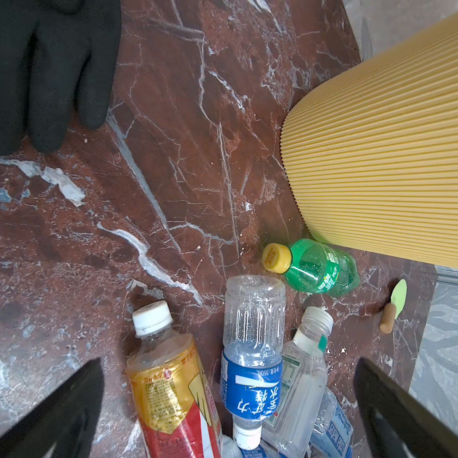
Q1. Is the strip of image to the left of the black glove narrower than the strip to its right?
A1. yes

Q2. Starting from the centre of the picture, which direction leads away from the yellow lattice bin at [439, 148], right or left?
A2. left

